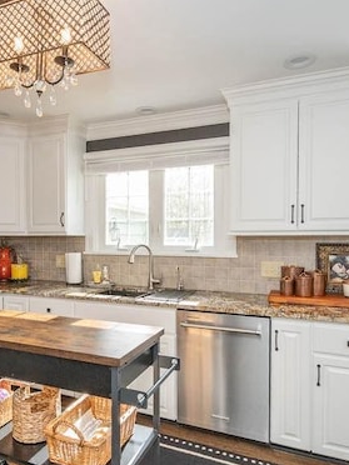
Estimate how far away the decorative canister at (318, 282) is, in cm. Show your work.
Opposite edges: (318, 270), (318, 297)
Actual span ≈ 19.1 cm
Apparent span = 297 − 270 = 27 px
Focal length ≈ 380 px
Depth = focal length × actual span ÷ apparent span = 380 × 19.1 ÷ 27 = 268.8 cm
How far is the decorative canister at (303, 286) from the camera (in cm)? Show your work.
Opposite edges: (304, 272), (304, 297)
Actual span ≈ 17.5 cm
Apparent span = 297 − 272 = 25 px
Depth = focal length × actual span ÷ apparent span = 380 × 17.5 ÷ 25 = 266.0 cm
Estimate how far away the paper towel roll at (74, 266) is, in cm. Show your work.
Opposite edges: (73, 252), (74, 285)
Actual span ≈ 31.6 cm
Apparent span = √((74 − 73)² + (285 − 252)²) = 33 px
Depth = focal length × actual span ÷ apparent span = 380 × 31.6 ÷ 33 = 363.9 cm
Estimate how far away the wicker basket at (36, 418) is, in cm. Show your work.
Opposite edges: (28, 384), (28, 444)
Actual span ≈ 27.2 cm
Apparent span = 444 − 384 = 60 px
Depth = focal length × actual span ÷ apparent span = 380 × 27.2 ÷ 60 = 172.3 cm
